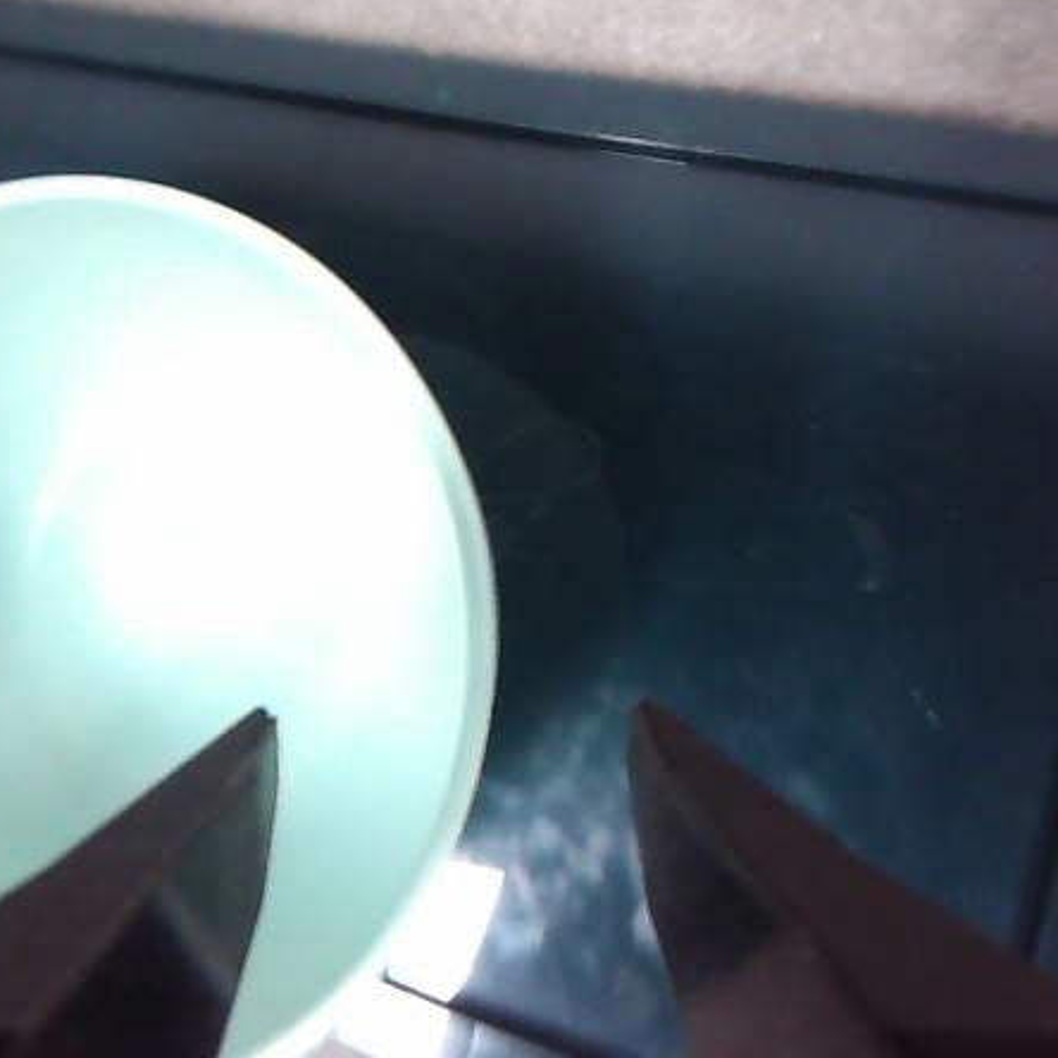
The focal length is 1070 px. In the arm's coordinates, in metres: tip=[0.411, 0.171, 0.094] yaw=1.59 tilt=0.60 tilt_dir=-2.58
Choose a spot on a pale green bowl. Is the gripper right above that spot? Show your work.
Pale green bowl: at (77, 480)
Going straight down, the gripper lands at: (463, 739)
Offset right in the image ≈ -0.082 m
Offset up in the image ≈ 0.038 m
Image right, in the arm's axes = (cos(yaw), sin(yaw)) = (cos(1.59), sin(1.59)) = (-0.019, 1.000)
Image up, in the arm's axes = (-sin(yaw), cos(yaw)) = (-1.000, -0.019)
Move = offset right × image right + offset up × image up = -0.082 × (-0.019, 1.000) + 0.038 × (-1.000, -0.019) = (-0.036, -0.083) m
New position = tip + move = (0.411, 0.171) + (-0.036, -0.083) = (0.375, 0.088) m
Distance to move = √((-0.036)² + (-0.083)²) = 0.090 m
Lined up (within 0.02 m)? 0.090 ≥ 0.02, so no
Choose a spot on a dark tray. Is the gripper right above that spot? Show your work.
Dark tray: at (813, 389)
Going straight down, the gripper lands at: (463, 739)
Offset right in the image ≈ 0.040 m
Offset up in the image ≈ 0.051 m
Image right, in the arm's axes = (cos(yaw), sin(yaw)) = (cos(1.59), sin(1.59)) = (-0.019, 1.000)
Image up, in the arm's axes = (-sin(yaw), cos(yaw)) = (-1.000, -0.019)
Move = offset right × image right + offset up × image up = 0.040 × (-0.019, 1.000) + 0.051 × (-1.000, -0.019) = (-0.052, 0.039) m
New position = tip + move = (0.411, 0.171) + (-0.052, 0.039) = (0.359, 0.210) m
Distance to move = √((-0.052)² + 0.039²) = 0.065 m
Lined up (within 0.02 m)? 0.065 ≥ 0.02, so no
